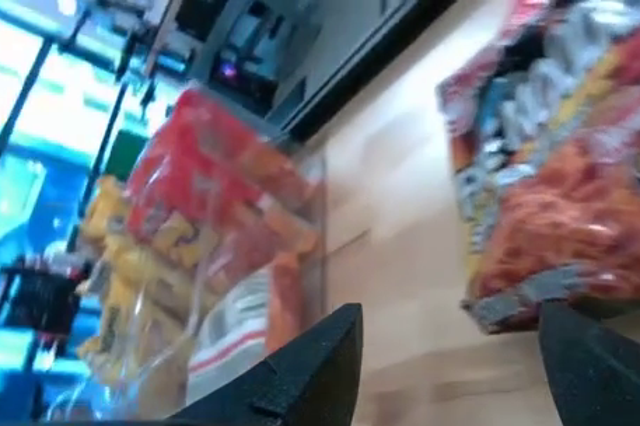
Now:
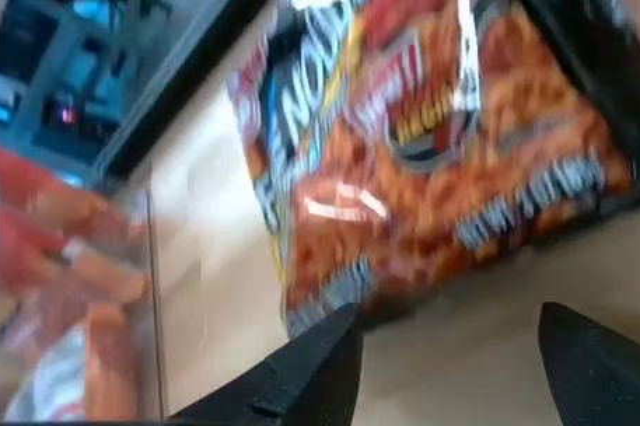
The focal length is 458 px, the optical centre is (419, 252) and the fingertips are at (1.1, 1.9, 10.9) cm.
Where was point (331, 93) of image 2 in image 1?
[566, 112]
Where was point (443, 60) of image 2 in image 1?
out of view
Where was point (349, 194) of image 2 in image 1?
[574, 206]
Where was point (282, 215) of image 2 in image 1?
[482, 207]
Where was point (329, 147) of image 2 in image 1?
[557, 160]
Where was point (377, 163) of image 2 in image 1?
[611, 184]
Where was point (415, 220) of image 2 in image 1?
out of view
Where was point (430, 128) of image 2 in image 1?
out of view
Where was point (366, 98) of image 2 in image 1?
[609, 124]
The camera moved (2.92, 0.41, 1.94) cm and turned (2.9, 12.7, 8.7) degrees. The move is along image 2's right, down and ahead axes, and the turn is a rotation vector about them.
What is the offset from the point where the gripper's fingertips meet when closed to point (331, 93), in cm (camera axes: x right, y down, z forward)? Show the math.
In image 1: (566, 112)
Lens distortion: small
Corrected for the turn = (566, 112) rotated by (-2.9, -12.7, -8.7) degrees = (439, 130)
Disparity in x = 439 - 331 = 108 px
Pixels from centre = 439 - 419 = 20 px
Depth = (focal length × move right - pixels from centre × move ahead) / disparity = (458 × 2.92 - 20 × 1.94) / 108 = (1337.36 - 38.8) / 108 = 1298.56 / 108 = 12.0 cm
Right of the camera = (x - centre x) × depth / focal length = (331 - 419) × 12.0 / 458 = -2.3 cm
Down from the camera = (y - centre y) × depth / focal length = (93 - 252) × 12.0 / 458 = -4.2 cm
From the fingertips = (right, down, depth) - fingertips = (-2.3, -4.2, 12.0) - (1.1, 1.9, 10.9) = (-3.4, -6.1, 1.1) cm
Between the fingers? no
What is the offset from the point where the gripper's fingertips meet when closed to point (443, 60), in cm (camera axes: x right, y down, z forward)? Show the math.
In image 1: out of view, so can't triangulate
Depth ≈ 9.1 cm
Right of the camera = (x - centre x) × depth / focal length = (443 - 419) × 9.1 / 458 = 0.5 cm
Down from the camera = (y - centre y) × depth / focal length = (60 - 252) × 9.1 / 458 = -3.8 cm
From the fingertips = (right, down, depth) - fingertips = (0.5, -3.8, 9.1) - (1.1, 1.9, 10.9) = (-0.6, -5.7, -1.8) cm
Between the fingers? no
